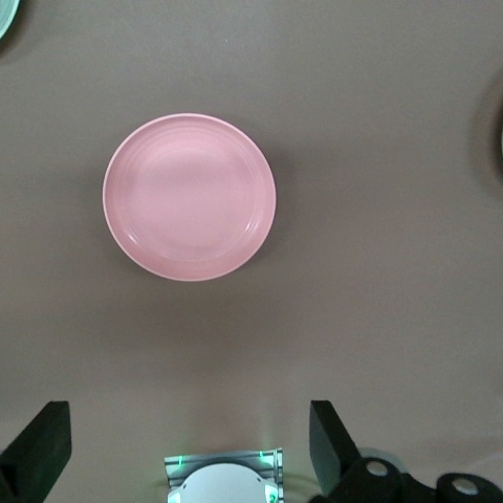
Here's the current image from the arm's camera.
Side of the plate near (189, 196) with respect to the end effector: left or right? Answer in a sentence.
For alignment with the plate near (189, 196), the direction of travel is left.

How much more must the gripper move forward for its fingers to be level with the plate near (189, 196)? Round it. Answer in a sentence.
The approach-axis offset between the TCP and the plate near (189, 196) is 33 cm.

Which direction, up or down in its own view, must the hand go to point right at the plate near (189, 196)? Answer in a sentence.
To be aimed dead at the plate near (189, 196), I should move in my camera view up.

